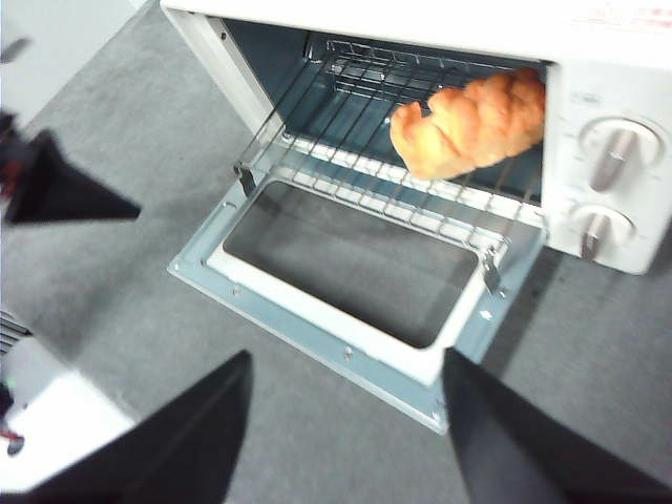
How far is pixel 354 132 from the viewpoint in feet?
1.473

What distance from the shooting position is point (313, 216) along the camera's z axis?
0.475 metres

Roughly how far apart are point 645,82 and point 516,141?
11.8 centimetres

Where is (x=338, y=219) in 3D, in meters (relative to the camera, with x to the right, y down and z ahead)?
(-0.006, -0.030, 0.464)

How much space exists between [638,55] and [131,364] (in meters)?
0.456

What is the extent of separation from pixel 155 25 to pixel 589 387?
78.7 centimetres

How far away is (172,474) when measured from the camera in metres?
0.078

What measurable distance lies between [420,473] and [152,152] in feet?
1.609

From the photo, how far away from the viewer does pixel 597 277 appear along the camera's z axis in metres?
0.357

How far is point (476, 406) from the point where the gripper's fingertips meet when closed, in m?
0.039

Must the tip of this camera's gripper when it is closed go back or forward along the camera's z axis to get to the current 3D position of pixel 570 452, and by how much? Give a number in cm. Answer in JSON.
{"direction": "back", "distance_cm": 4.9}

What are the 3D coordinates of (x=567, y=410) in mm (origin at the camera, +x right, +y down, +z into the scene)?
(151, 108, 322)

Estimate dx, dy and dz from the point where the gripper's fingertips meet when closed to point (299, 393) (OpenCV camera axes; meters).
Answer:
(-0.038, 0.088, 0.267)

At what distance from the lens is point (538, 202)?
1.047 feet

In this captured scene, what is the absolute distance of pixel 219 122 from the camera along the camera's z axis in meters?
0.593

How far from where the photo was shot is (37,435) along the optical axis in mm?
447

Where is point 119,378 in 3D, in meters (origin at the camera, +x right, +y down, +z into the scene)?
(-0.213, 0.121, 0.450)

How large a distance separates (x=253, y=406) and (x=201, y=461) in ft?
1.066

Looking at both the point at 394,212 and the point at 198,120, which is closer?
the point at 394,212

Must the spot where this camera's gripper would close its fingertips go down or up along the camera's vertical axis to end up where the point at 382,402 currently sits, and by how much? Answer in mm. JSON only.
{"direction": "down", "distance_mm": 88}

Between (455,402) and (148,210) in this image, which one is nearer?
(455,402)

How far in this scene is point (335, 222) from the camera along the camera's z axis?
1.521 ft

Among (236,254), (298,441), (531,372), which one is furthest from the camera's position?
(236,254)

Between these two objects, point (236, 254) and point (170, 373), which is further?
point (236, 254)

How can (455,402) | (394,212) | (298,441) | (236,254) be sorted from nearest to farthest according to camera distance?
(455,402) < (298,441) < (394,212) < (236,254)

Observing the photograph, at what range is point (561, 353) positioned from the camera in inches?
13.40

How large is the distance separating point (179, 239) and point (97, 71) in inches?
16.33
